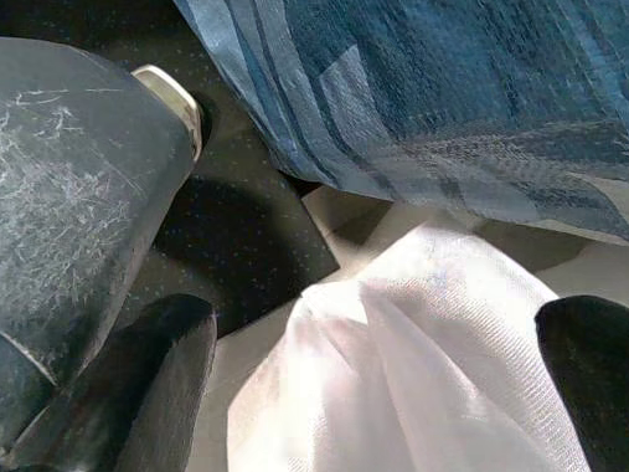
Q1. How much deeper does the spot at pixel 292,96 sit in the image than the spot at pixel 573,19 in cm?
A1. That's about 15 cm.

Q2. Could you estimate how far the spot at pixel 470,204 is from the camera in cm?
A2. Close to 24 cm.

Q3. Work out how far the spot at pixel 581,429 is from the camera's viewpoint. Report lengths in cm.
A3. Estimated at 9 cm.

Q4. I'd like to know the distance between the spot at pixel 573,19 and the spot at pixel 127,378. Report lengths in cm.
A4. It comes to 12 cm.

